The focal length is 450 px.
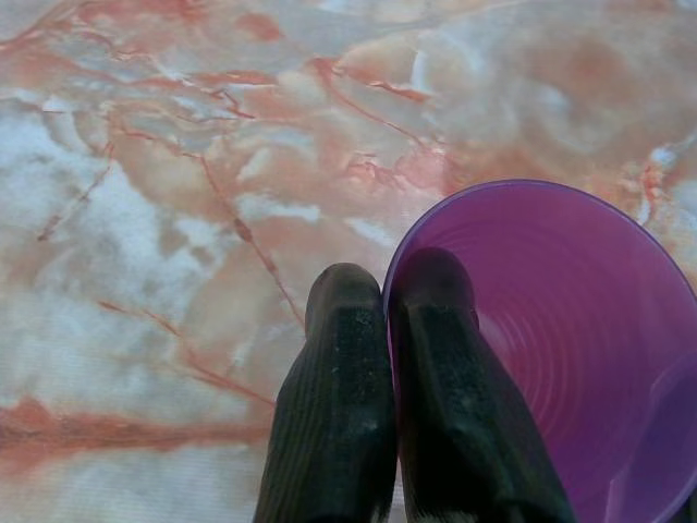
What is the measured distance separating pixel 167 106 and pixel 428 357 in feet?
0.664

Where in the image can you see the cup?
[566,349]

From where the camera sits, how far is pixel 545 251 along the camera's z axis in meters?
0.116

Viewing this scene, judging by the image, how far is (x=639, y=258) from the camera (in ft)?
0.321

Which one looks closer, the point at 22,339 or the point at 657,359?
the point at 657,359

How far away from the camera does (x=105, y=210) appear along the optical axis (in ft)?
0.616

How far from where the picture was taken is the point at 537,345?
0.435 feet

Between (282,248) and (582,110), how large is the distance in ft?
0.570

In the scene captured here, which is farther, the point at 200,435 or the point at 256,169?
the point at 256,169

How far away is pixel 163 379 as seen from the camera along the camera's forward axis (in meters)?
0.159

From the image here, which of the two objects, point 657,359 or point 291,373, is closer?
point 291,373

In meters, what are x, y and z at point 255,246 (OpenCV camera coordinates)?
(-0.039, -0.007, 0.185)

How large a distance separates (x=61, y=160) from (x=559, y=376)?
216 mm

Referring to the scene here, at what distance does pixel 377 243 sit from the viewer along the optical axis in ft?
0.619

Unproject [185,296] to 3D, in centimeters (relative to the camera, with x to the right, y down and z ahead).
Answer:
(-6.4, 1.3, 17.3)

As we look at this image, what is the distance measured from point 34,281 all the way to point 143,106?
9.6 centimetres

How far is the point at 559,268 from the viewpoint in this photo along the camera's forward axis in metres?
0.116

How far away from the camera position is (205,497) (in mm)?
144
